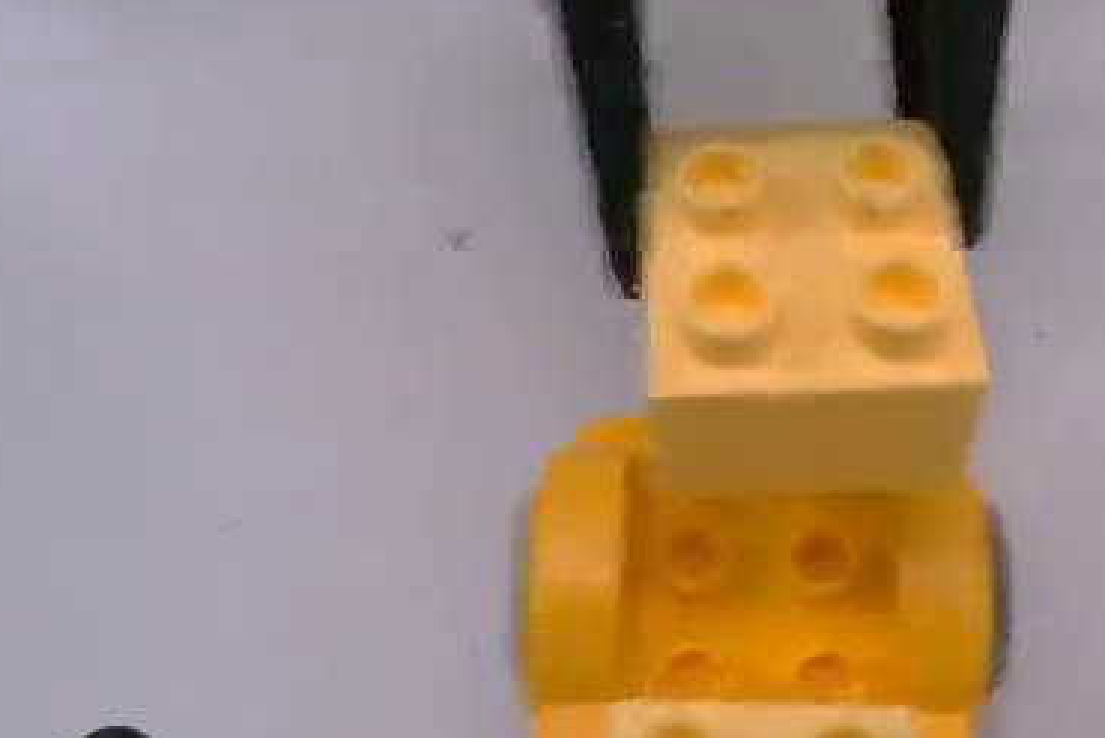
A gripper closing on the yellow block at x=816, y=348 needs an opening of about 3.1 cm.
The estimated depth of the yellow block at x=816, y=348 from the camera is 11.1 cm.
